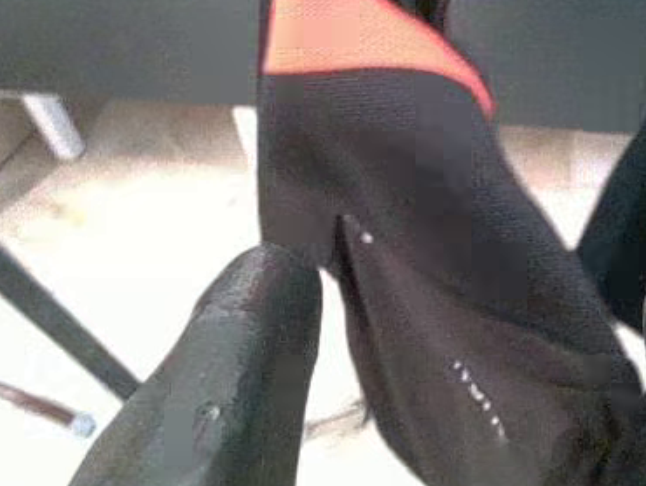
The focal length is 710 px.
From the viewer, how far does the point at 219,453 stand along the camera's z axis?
0.06m

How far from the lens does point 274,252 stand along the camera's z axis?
107 mm

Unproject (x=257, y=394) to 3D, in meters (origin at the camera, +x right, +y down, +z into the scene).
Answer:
(-0.006, 0.014, 0.070)

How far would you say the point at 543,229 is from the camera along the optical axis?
0.10 meters

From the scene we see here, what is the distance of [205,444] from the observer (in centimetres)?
6.4

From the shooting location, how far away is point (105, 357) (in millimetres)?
461

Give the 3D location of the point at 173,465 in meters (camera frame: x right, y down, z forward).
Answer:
(-0.012, 0.019, 0.063)

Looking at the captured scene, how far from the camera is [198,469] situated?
0.203 ft

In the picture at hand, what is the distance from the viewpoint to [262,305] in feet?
0.27

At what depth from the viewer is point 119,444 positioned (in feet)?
0.22

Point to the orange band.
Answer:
(334, 32)
